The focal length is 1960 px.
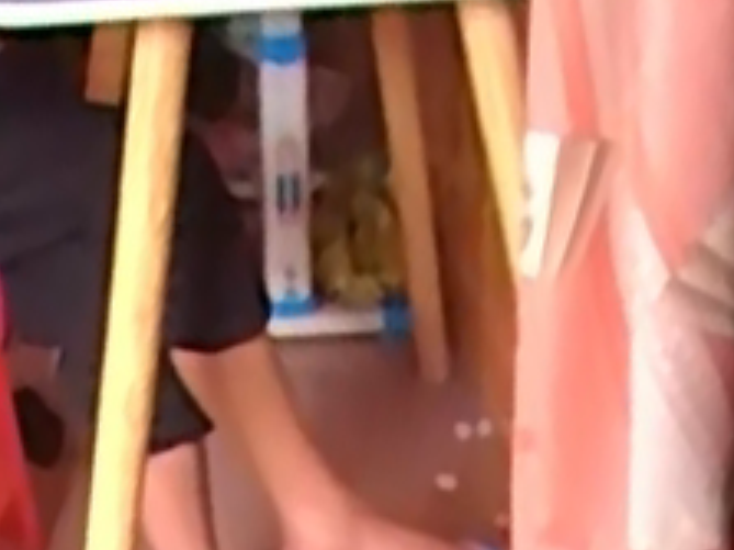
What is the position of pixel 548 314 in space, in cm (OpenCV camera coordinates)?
(12.1, 2.6, 133.6)

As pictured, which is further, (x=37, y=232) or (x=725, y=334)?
(x=37, y=232)

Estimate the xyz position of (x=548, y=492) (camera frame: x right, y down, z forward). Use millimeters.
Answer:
(123, 149, 1369)

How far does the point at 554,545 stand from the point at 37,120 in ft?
1.795

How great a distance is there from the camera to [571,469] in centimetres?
134.2

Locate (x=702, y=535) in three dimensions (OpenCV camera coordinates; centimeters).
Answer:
(21.4, 16.6, 129.0)

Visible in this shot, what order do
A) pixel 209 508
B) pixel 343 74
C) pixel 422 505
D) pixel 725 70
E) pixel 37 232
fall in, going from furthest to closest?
1. pixel 343 74
2. pixel 422 505
3. pixel 209 508
4. pixel 37 232
5. pixel 725 70

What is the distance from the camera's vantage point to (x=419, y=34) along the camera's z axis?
2.098 m

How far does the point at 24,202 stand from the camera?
160.5cm

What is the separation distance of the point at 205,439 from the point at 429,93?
610 millimetres

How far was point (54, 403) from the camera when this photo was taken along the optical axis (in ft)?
7.445

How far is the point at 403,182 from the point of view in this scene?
2.394 m

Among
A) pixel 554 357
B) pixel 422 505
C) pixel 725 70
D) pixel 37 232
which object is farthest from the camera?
pixel 422 505

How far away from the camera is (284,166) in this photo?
2433mm

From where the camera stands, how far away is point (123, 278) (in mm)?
1446

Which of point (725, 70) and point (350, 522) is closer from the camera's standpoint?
point (725, 70)

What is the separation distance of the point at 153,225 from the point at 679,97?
16.33 inches

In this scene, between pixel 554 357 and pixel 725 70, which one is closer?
pixel 725 70

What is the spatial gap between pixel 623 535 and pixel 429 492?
99.1cm

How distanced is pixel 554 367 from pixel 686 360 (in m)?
0.119

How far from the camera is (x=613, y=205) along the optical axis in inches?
48.49

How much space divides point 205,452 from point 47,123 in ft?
1.122

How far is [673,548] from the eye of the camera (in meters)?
1.294
